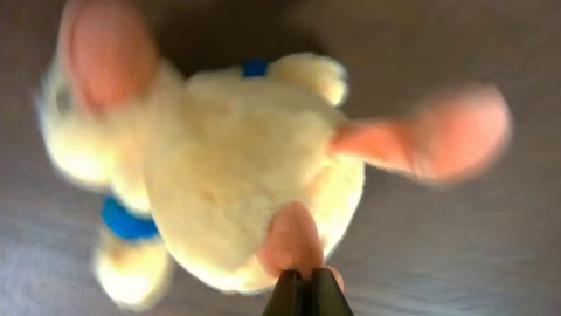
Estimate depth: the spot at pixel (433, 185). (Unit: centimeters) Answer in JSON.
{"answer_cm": 17.0}
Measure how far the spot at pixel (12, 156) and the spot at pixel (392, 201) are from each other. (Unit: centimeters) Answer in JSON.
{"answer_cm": 17.4}
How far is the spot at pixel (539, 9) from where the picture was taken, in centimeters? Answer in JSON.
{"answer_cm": 15.7}
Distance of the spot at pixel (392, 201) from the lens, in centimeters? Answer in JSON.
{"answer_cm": 17.2}
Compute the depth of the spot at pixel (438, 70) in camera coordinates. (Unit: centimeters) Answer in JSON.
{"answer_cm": 16.3}
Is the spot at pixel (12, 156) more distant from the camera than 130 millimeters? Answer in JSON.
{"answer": true}
